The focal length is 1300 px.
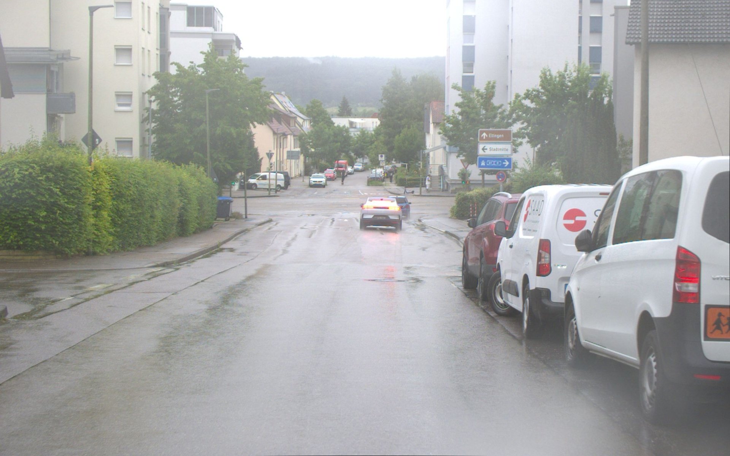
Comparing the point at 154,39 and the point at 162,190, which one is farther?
the point at 154,39

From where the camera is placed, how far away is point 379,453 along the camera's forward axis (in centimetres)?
803

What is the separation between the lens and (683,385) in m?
8.52

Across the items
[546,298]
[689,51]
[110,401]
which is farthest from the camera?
[689,51]

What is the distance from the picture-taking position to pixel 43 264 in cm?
2937

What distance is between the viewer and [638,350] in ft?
32.5

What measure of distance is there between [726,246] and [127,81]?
7116 centimetres

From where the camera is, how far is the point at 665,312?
8890 millimetres

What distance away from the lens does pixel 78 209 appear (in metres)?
30.0

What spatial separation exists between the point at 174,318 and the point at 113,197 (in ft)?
54.6

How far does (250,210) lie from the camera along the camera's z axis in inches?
3106

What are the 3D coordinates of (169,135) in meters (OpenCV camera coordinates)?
(-11.48, -5.19, 77.41)

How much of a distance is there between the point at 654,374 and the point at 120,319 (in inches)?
392

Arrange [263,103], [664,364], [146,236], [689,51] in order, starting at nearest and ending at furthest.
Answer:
1. [664,364]
2. [146,236]
3. [689,51]
4. [263,103]

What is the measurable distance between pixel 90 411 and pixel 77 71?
69.9 m

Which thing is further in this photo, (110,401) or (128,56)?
(128,56)

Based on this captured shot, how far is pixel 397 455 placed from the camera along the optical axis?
7996mm

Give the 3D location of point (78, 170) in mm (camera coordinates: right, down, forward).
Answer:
(-6582, -1213, 30212)

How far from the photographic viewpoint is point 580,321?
41.3 ft

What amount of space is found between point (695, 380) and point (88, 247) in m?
24.2

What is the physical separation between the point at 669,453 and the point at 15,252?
22.9 metres

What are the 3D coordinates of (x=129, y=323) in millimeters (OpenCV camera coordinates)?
(-2898, 1243, 16227)

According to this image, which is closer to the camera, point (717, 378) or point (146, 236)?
point (717, 378)
